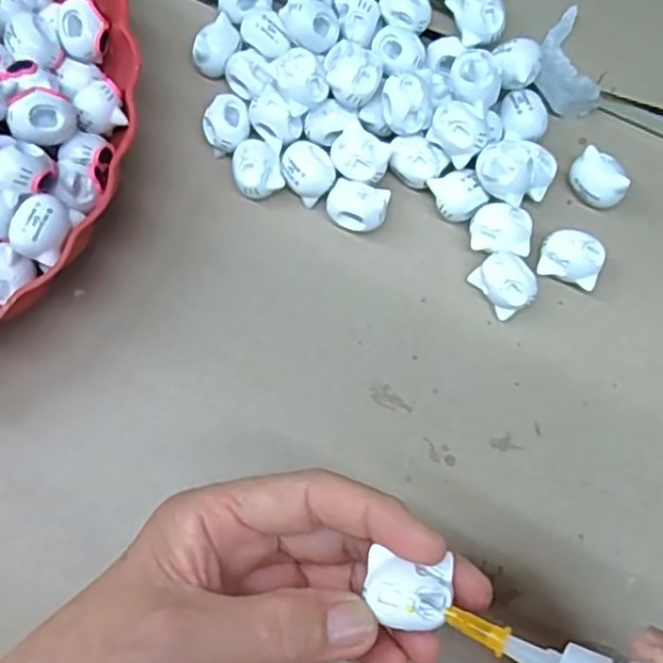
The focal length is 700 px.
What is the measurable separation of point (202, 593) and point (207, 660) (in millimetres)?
21

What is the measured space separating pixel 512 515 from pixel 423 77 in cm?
18.8

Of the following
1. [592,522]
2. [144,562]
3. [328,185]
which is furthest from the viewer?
[328,185]

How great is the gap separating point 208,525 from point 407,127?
0.614 ft

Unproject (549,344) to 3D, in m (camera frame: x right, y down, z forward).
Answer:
(0.094, 0.005, 0.304)

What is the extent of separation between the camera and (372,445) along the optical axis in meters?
0.288

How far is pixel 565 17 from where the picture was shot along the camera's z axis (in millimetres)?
330

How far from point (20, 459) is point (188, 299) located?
9.6 centimetres

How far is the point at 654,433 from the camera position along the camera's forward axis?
293 mm

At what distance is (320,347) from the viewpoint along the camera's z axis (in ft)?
0.993

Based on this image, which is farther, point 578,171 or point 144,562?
point 578,171

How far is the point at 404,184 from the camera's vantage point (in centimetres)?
32.2

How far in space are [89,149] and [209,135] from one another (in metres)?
0.052

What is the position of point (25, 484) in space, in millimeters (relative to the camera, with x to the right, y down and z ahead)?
(-125, 63, 289)

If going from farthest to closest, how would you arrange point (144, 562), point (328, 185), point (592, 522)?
point (328, 185), point (592, 522), point (144, 562)

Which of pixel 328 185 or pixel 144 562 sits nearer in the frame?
pixel 144 562

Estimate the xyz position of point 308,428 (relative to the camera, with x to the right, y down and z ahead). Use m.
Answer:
(-0.010, 0.040, 0.290)

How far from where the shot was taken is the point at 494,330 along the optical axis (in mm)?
305

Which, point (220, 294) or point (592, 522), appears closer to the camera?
point (592, 522)

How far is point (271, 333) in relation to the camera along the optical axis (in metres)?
0.306

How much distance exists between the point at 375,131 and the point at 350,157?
0.023 metres

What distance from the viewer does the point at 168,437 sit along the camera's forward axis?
29.1 cm

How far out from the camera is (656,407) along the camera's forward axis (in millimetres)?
297
